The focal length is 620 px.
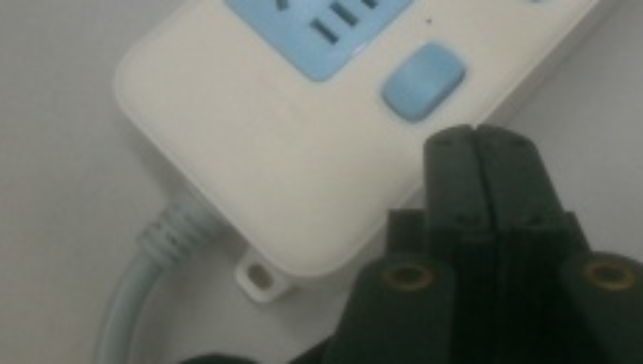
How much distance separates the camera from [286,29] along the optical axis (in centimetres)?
14.1

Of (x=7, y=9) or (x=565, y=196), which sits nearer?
(x=565, y=196)

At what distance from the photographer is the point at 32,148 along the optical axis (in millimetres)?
175

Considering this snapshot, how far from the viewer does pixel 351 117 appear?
13.4cm

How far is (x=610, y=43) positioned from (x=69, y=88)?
0.151 metres

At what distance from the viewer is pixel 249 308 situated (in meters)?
0.155

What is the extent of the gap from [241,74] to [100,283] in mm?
65

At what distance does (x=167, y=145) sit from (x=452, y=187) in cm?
7.4

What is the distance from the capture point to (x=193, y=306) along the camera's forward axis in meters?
0.158

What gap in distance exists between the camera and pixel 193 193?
5.62 inches

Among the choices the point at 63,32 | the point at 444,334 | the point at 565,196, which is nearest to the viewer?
the point at 444,334

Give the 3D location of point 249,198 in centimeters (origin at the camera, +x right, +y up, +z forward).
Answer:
(-1.4, -0.3, 13.2)

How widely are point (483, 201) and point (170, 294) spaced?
0.101 m

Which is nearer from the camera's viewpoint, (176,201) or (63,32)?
(176,201)

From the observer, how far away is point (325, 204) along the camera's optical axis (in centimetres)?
13.0

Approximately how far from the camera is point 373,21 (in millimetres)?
139

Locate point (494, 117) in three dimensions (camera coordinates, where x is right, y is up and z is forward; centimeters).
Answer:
(4.0, 1.5, 13.7)

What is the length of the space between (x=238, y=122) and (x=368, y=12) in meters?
0.039

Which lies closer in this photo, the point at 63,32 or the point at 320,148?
the point at 320,148

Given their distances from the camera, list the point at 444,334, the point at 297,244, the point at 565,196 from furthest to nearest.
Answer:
1. the point at 565,196
2. the point at 297,244
3. the point at 444,334

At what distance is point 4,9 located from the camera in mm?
187

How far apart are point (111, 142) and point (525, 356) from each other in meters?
0.129

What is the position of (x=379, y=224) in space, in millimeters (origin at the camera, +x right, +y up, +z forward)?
(12, -9, 127)
